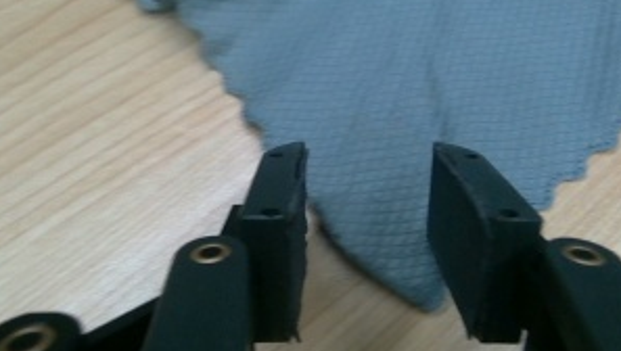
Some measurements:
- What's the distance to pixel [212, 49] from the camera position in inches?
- 5.7 in
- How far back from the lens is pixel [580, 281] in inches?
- 2.4 in
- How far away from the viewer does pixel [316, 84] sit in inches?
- 5.3 in
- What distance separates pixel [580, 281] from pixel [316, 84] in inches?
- 3.7 in
